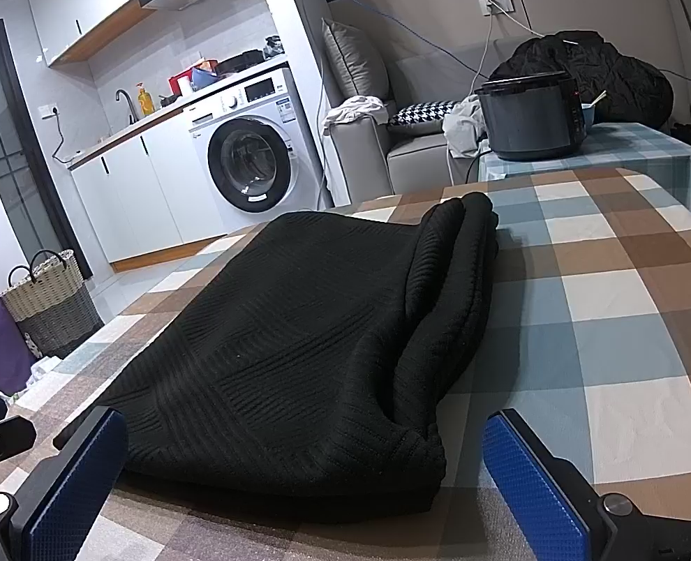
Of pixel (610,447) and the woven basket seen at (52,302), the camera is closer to pixel (610,447).
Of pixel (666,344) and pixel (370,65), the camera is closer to pixel (666,344).
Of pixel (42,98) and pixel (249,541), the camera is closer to pixel (249,541).
